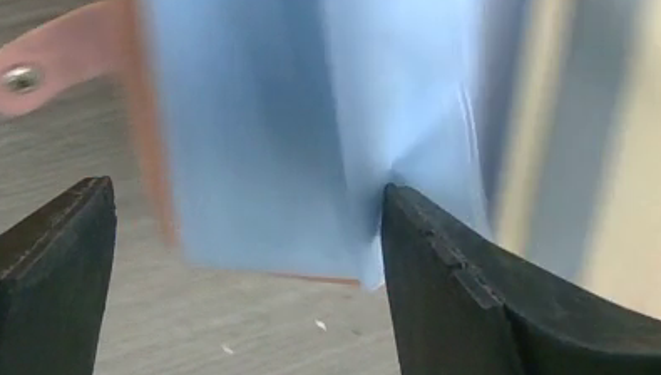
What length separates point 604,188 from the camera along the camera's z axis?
0.140 m

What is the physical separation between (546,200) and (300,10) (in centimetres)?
6.0

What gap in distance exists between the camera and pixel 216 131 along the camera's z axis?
0.143 meters

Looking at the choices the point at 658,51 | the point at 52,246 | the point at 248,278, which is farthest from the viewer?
the point at 248,278

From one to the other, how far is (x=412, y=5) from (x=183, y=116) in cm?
5.0

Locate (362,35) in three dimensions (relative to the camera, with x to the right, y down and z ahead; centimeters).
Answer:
(0.5, -2.7, 12.9)

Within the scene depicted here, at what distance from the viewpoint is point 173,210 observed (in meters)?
0.153

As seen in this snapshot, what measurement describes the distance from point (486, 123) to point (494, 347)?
0.066m

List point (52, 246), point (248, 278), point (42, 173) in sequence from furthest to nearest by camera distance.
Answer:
point (248, 278) > point (42, 173) > point (52, 246)

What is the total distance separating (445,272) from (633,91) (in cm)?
5.5

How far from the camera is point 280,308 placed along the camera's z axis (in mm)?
259

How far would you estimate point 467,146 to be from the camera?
0.142 meters

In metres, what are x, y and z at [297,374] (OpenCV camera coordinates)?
(-0.013, 0.066, 0.265)

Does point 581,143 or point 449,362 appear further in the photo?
point 581,143

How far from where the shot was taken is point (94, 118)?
22.7cm

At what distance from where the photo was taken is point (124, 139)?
0.759 ft

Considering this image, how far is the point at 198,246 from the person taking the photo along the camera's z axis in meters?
0.156

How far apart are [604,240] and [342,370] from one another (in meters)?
0.147

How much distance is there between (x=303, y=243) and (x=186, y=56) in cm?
4.6

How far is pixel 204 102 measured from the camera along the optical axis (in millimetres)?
140

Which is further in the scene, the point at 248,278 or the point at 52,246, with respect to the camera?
the point at 248,278

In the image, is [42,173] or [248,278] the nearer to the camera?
[42,173]

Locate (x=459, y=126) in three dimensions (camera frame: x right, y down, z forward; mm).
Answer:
(24, -12, 140)
